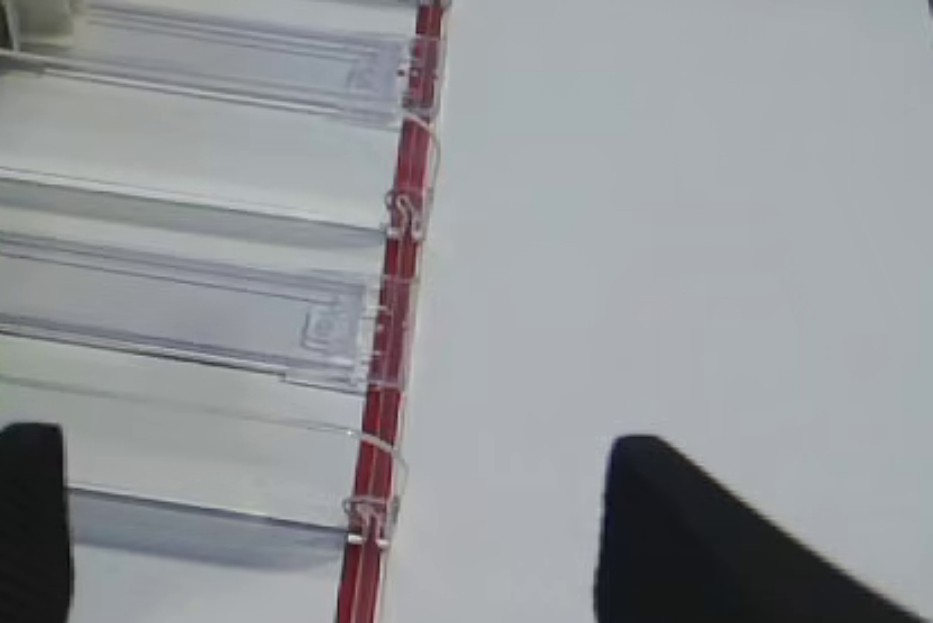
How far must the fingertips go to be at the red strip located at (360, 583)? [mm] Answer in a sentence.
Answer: It measures 179mm.
